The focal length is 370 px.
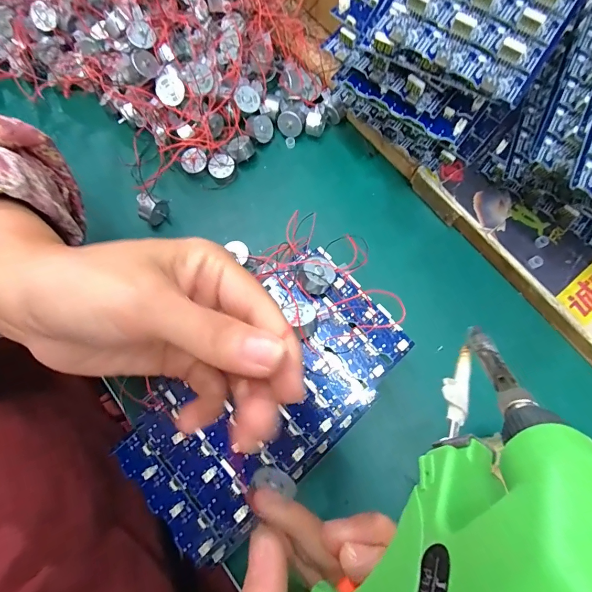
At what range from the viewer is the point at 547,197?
0.286m

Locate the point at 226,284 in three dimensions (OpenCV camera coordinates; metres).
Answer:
(-0.030, -0.005, 0.164)

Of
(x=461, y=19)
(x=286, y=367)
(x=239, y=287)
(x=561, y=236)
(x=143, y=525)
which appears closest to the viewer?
(x=286, y=367)

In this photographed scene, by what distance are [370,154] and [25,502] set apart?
0.343 meters

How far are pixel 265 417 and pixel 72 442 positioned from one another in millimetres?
167

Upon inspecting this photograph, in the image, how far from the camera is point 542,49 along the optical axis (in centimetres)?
20.4

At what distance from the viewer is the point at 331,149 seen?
34.6cm

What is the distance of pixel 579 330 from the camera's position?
27.3 cm

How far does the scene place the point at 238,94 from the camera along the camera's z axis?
1.060 feet

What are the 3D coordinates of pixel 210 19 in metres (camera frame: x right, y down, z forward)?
(-0.078, -0.254, 0.333)

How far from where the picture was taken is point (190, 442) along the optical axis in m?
0.250

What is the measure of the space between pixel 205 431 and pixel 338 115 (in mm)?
288

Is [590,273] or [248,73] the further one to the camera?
[248,73]

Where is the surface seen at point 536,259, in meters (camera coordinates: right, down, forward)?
(0.189, -0.029, 0.282)

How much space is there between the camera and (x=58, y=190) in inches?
9.51

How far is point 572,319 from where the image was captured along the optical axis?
275mm

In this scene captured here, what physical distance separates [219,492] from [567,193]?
1.047 ft

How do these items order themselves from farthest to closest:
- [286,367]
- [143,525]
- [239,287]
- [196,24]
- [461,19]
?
1. [196,24]
2. [143,525]
3. [461,19]
4. [239,287]
5. [286,367]

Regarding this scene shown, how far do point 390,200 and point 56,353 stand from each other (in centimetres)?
27.0

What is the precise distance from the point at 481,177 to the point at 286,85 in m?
0.190

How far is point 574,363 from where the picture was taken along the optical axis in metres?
0.286

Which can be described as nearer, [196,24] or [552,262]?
[552,262]

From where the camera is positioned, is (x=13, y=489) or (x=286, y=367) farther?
(x=13, y=489)
